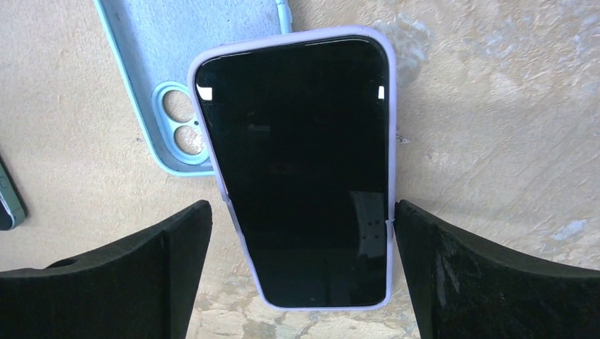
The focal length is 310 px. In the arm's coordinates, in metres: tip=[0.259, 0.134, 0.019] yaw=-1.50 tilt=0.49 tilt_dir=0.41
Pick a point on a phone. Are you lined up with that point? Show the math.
Phone: at (292, 95)
Going straight down, the gripper lands at: (302, 205)
Gap right in the picture ≈ 0.000 m
Gap up in the picture ≈ 0.056 m
Picture right, in the arm's axes = (cos(yaw), sin(yaw)) = (cos(-1.50), sin(-1.50)) = (0.071, -0.997)
Picture up, in the arm's axes = (-sin(yaw), cos(yaw)) = (0.997, 0.071)
Move = gap right * picture right + gap up * picture up = 0.000 * (0.071, -0.997) + 0.056 * (0.997, 0.071) = (0.056, 0.004) m
New position = tip + move = (0.259, 0.134) + (0.056, 0.004) = (0.315, 0.138) m
Length of the move = sqrt(0.056^2 + 0.004^2) = 0.056 m
Lined up (within 0.02 m)? 0.056 >= 0.02, so no
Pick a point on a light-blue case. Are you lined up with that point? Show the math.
Light-blue case: at (161, 31)
Going straight down, the gripper lands at: (302, 205)
Gap right in the picture ≈ -0.062 m
Gap up in the picture ≈ 0.078 m
Picture right, in the arm's axes = (cos(yaw), sin(yaw)) = (cos(-1.50), sin(-1.50)) = (0.071, -0.997)
Picture up, in the arm's axes = (-sin(yaw), cos(yaw)) = (0.997, 0.071)
Move = gap right * picture right + gap up * picture up = -0.062 * (0.071, -0.997) + 0.078 * (0.997, 0.071) = (0.073, 0.067) m
New position = tip + move = (0.259, 0.134) + (0.073, 0.067) = (0.332, 0.201) m
Length of the move = sqrt(0.073^2 + 0.067^2) = 0.099 m
Lined up (within 0.02 m)? 0.099 >= 0.02, so no
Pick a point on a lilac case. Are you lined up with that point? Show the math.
Lilac case: at (338, 32)
Going straight down, the gripper lands at: (302, 205)
Gap right in the picture ≈ 0.015 m
Gap up in the picture ≈ 0.077 m
Picture right, in the arm's axes = (cos(yaw), sin(yaw)) = (cos(-1.50), sin(-1.50)) = (0.071, -0.997)
Picture up, in the arm's axes = (-sin(yaw), cos(yaw)) = (0.997, 0.071)
Move = gap right * picture right + gap up * picture up = 0.015 * (0.071, -0.997) + 0.077 * (0.997, 0.071) = (0.078, -0.009) m
New position = tip + move = (0.259, 0.134) + (0.078, -0.009) = (0.337, 0.125) m
Length of the move = sqrt(0.078^2 + (-0.009)^2) = 0.079 m
Lined up (within 0.02 m)? 0.079 >= 0.02, so no
